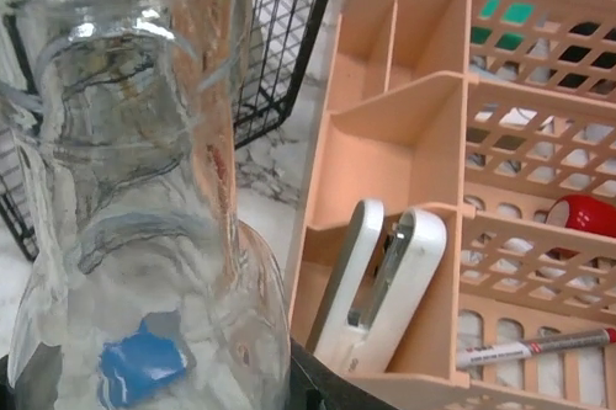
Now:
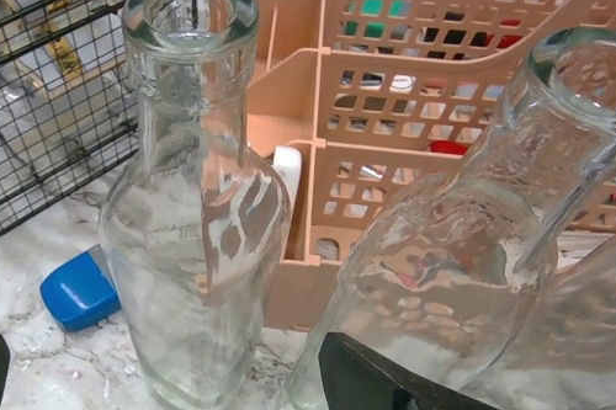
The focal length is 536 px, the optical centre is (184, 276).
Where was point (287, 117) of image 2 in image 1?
[399, 145]
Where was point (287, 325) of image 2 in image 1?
out of view
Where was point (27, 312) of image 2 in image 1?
hidden
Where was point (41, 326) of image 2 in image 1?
hidden
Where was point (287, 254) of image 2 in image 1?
[405, 342]
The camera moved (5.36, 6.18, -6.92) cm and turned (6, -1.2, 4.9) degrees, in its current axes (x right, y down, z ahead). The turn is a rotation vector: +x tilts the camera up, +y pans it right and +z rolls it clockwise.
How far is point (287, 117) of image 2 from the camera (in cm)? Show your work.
In image 1: (399, 145)
Lens distortion: small
With the camera's turn undone = (399, 145) rotated by (-6, 1.2, -4.9) degrees = (398, 184)
Parallax in x = 398 − 287 = 111 px
Pixels from centre = 398 − 184 = 214 px
Depth = (focal length × move right − pixels from centre × move ahead) ÷ parallax = (536 × 5.36 − 214 × (-6.92)) ÷ 111 = (2872.96 − (-1480.88)) ÷ 111 = 4353.84 ÷ 111 = 39.2 cm
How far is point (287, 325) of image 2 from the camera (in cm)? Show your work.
In image 1: out of view, so can't triangulate
Estimated depth ≈ 34.7 cm
